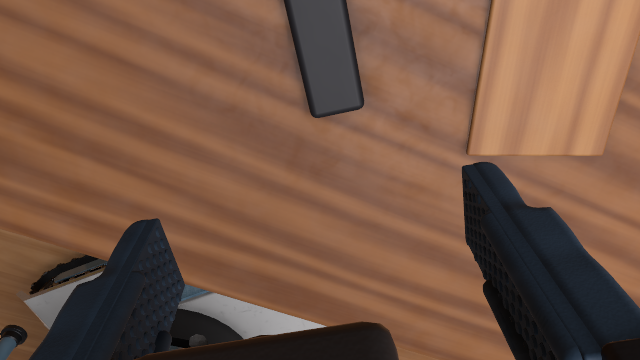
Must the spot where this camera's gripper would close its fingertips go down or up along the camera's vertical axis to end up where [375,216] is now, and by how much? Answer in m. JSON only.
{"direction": "down", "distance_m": 0.030}

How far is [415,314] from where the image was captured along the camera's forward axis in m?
0.680

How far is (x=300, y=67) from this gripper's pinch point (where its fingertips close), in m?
0.370

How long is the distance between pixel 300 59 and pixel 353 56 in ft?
0.178

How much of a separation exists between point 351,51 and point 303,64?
5.0 centimetres

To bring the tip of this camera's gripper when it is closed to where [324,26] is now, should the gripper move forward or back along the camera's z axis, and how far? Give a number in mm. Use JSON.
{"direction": "forward", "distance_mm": 323}

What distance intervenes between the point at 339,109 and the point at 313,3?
0.111 metres

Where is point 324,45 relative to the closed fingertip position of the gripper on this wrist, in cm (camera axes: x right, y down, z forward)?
(0.6, -15.1, 33.1)

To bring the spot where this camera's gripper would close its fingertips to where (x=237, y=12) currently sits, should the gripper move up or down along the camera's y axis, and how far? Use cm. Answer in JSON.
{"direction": "up", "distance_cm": 18.4}

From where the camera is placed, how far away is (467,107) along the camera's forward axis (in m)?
0.541

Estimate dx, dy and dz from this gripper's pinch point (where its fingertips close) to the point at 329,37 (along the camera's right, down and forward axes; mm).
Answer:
(11, -158, 328)

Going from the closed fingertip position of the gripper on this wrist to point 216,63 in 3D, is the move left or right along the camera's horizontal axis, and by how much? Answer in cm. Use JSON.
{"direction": "left", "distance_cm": 10.7}

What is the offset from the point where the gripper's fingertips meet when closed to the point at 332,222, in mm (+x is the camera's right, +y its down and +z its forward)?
(17, 37, 450)

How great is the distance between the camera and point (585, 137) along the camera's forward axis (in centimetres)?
55.2

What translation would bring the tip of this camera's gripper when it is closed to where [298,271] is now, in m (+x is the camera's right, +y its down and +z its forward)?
(-0.027, 0.105, 0.484)

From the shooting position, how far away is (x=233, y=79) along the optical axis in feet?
1.710

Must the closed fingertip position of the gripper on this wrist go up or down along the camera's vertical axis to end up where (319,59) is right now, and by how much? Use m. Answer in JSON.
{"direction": "up", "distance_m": 0.138}

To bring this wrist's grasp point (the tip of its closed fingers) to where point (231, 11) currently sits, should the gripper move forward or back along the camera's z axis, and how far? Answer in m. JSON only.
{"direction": "forward", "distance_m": 0.332}

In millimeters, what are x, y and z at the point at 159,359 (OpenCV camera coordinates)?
(-18, 20, 55)

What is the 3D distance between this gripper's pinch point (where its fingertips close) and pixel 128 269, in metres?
0.057
